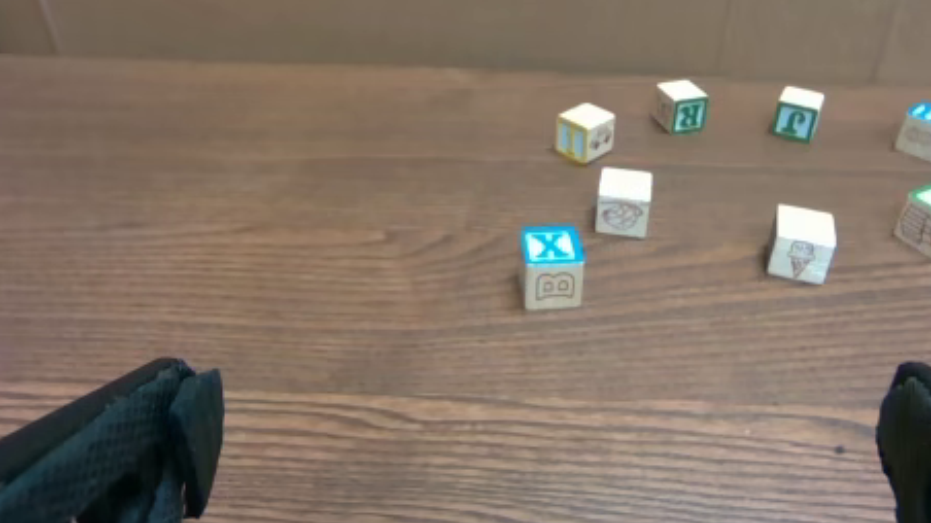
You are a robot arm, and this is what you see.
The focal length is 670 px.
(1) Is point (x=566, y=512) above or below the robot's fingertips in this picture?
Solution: below
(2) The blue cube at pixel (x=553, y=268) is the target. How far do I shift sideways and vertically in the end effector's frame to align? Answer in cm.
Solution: 1.3 cm to the right / 12.2 cm down
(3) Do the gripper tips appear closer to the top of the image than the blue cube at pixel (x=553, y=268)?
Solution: no
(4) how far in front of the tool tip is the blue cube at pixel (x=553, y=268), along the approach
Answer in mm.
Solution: 206 mm
